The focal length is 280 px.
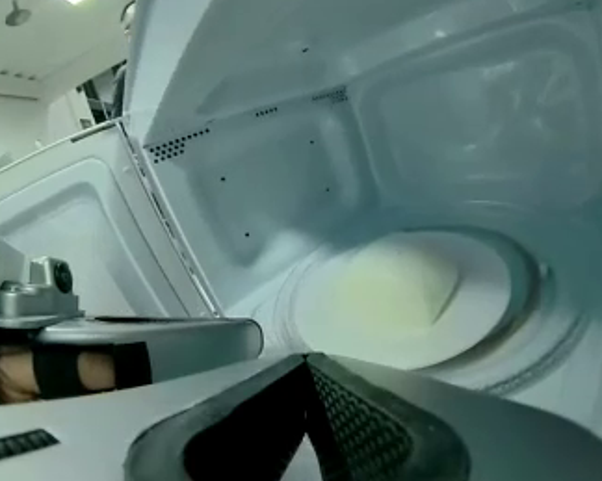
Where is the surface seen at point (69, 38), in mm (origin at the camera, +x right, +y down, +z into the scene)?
(-2381, -2009, 1957)

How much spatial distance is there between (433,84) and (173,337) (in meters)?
0.313

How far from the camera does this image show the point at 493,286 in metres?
0.168

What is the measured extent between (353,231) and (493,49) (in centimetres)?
24.0

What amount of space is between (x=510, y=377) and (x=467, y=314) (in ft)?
0.170

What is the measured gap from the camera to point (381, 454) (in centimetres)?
6.6

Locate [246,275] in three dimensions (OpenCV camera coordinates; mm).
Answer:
(-56, 36, 284)

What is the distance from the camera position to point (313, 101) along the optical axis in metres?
0.305

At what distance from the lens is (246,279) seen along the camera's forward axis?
28.4 centimetres

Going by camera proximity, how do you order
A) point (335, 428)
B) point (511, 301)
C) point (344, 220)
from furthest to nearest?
point (344, 220), point (511, 301), point (335, 428)

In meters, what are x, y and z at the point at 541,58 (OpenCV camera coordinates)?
(0.200, -0.147, 0.160)

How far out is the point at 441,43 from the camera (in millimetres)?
207

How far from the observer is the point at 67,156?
183 millimetres

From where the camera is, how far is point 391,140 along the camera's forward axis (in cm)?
32.9

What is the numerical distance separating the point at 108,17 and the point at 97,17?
4.51 inches

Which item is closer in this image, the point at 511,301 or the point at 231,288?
the point at 511,301

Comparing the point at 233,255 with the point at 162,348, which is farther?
the point at 233,255

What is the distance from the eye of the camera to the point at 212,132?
0.795 ft

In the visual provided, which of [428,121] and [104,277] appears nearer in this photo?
[104,277]

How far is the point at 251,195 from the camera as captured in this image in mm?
291

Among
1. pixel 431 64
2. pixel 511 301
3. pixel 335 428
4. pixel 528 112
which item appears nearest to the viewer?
pixel 335 428

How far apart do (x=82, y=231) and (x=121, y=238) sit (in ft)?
0.114

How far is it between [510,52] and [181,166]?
0.307 meters
